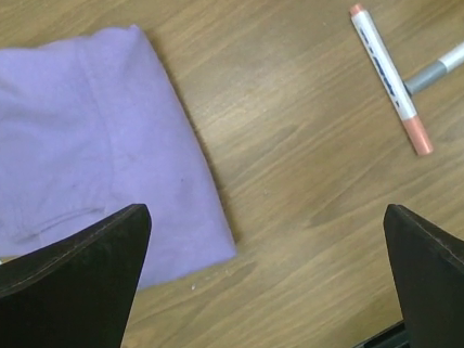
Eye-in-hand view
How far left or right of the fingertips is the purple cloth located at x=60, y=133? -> 15.5cm left.
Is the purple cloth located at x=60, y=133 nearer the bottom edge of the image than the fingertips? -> No.
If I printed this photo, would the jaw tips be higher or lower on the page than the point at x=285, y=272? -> Higher.
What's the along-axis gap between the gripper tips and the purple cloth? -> 12.8cm.
